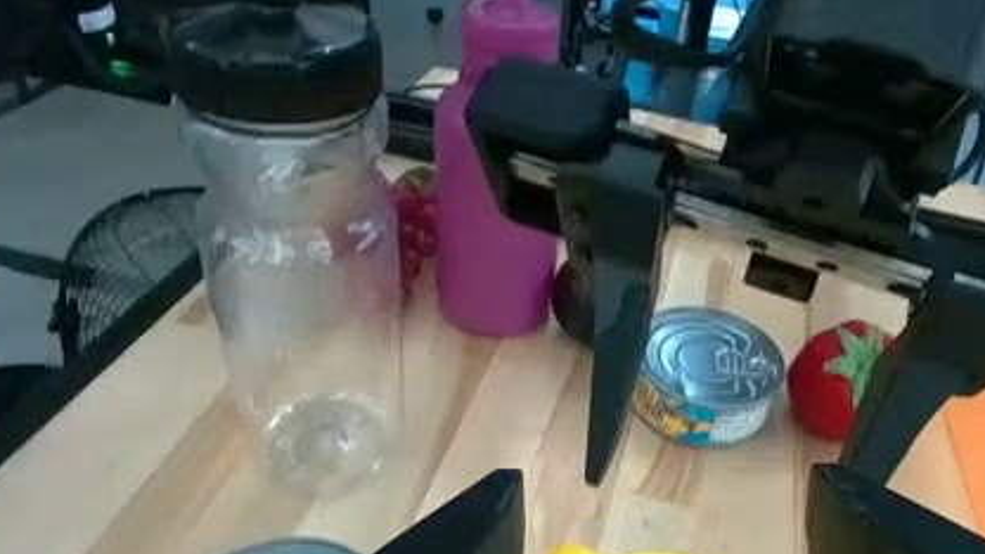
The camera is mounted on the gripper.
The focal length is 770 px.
If this photo were mirrored horizontally, on which side of the pink bottle seen at (x=496, y=268) would the gripper appear, left or right? Answer: left
As the wrist camera sees it, which direction, right or left, brings the gripper toward contact with the pink bottle seen at (x=496, y=268)? Answer: left
After a top-bottom mirror of this image, would the strawberry seen at (x=832, y=363) sit in the right or left half? Answer: right
